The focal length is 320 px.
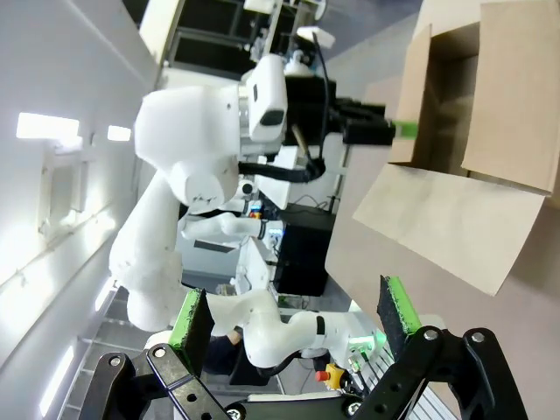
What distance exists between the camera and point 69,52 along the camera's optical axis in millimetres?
1656

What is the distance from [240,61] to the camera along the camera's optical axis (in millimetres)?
4322

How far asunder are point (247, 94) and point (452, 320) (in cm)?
47.4

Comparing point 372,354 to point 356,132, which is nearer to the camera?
point 356,132

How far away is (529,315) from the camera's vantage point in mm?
325

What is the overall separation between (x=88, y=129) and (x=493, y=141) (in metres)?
2.874

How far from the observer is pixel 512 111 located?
280mm

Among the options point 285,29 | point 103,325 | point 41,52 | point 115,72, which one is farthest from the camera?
point 285,29

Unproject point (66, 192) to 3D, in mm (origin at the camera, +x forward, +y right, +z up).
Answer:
(2119, -1695, 189)

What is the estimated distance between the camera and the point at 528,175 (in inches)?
10.46

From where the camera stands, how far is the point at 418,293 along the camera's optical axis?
0.571 meters

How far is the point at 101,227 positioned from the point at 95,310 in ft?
3.072

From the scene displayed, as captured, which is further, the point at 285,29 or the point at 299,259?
the point at 285,29

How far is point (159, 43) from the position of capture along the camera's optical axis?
374.3 cm

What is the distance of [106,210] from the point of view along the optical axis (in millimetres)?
3171

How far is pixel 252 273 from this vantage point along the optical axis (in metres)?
2.158

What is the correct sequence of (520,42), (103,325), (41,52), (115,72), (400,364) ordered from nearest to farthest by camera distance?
(400,364), (520,42), (41,52), (115,72), (103,325)

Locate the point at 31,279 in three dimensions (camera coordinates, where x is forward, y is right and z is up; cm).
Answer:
(164.5, -166.9, -42.6)

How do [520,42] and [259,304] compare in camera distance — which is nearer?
[520,42]

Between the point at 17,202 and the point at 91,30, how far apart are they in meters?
1.426

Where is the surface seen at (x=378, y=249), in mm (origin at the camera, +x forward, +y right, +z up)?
(735, 233, -81)

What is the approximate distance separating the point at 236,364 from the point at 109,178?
2.390m

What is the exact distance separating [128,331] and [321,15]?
14.989ft
